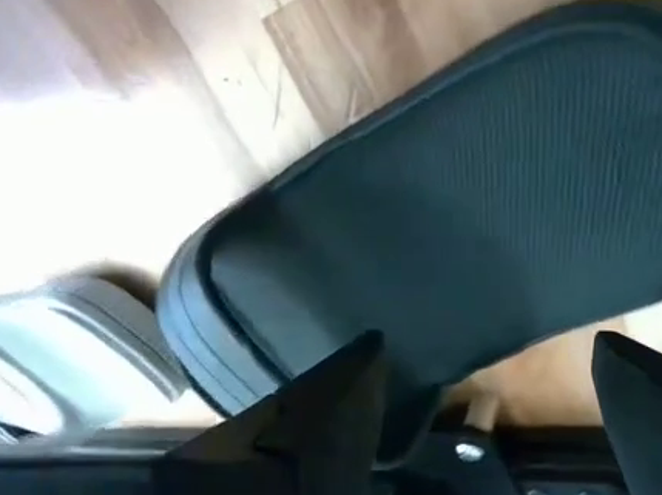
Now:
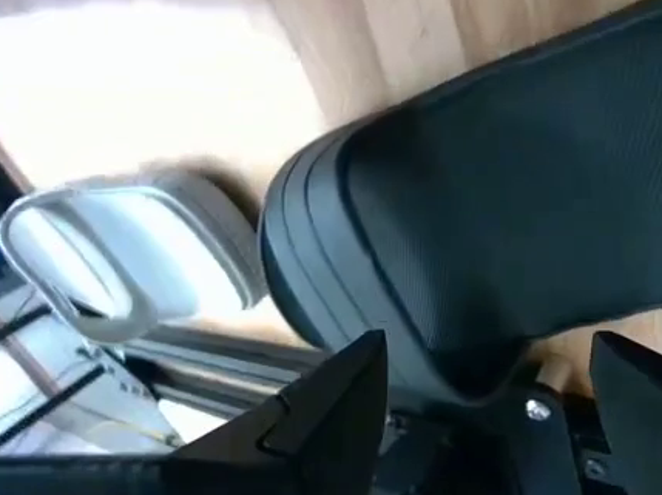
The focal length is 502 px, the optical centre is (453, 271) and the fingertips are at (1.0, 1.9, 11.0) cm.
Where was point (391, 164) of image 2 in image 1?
[262, 245]
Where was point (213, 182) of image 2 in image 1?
[114, 283]
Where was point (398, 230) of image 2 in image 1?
[294, 304]
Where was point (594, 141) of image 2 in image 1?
[445, 195]
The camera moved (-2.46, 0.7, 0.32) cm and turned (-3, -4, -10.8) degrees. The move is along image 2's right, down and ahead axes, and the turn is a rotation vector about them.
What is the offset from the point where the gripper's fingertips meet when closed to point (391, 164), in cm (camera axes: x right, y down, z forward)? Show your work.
Match in image 1: (262, 245)
Lens distortion: small
Without the rotation = (262, 245) rotated by (3, 4, 10.8) degrees = (310, 188)
Disparity in x = 310 − 391 = -81 px
Pixels from centre = 310 − 453 = -143 px
Depth = (focal length × move right − pixels from centre × move ahead) / disparity = (502 × (-2.46) − (-143) × 0.32) / (-81) = (-1234.92 − (-45.76)) / (-81) = -1189.16 / (-81) = 14.7 cm
Right of the camera = (x − centre x) × depth / focal length = (391 − 453) × 14.7 / 502 = -1.8 cm
Down from the camera = (y − centre y) × depth / focal length = (164 − 271) × 14.7 / 502 = -3.1 cm
Offset = (right, down, depth) − fingertips = (-1.8, -3.1, 14.7) − (1.0, 1.9, 11.0) = (-2.8, -5.0, 3.7) cm
Between the fingers? no
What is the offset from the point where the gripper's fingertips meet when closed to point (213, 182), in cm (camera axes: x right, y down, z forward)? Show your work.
Match in image 1: (114, 283)
Lens distortion: small
Without the rotation = (114, 283) rotated by (3, 4, 10.8) degrees = (168, 199)
Disparity in x = 168 − 213 = -45 px
Pixels from centre = 168 − 453 = -285 px
Depth = (focal length × move right − pixels from centre × move ahead) / disparity = (502 × (-2.46) − (-285) × 0.32) / (-45) = (-1234.92 − (-91.2)) / (-45) = -1143.72 / (-45) = 25.4 cm
Right of the camera = (x − centre x) × depth / focal length = (213 − 453) × 25.4 / 502 = -12.1 cm
Down from the camera = (y − centre y) × depth / focal length = (182 − 271) × 25.4 / 502 = -4.5 cm
Offset = (right, down, depth) − fingertips = (-12.1, -4.5, 25.4) − (1.0, 1.9, 11.0) = (-13.1, -6.4, 14.4) cm
Between the fingers? no
